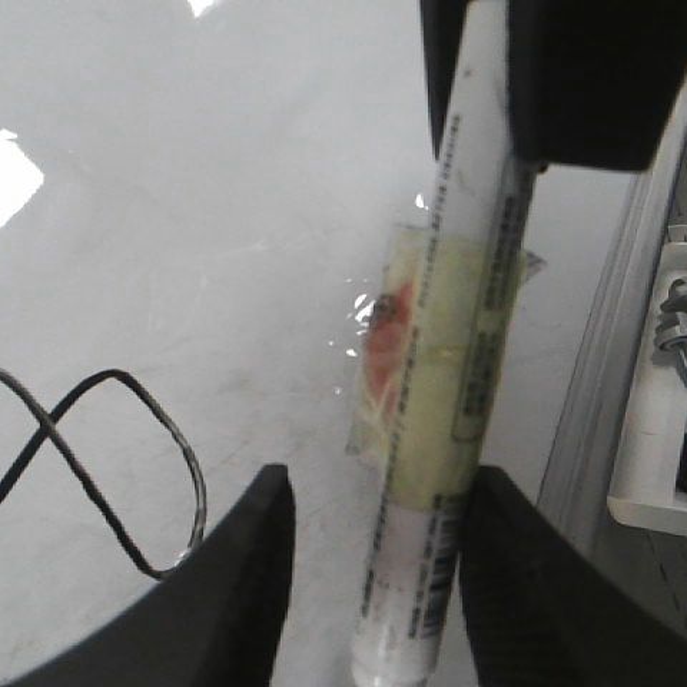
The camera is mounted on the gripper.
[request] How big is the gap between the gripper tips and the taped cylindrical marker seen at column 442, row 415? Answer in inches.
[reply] 1.1
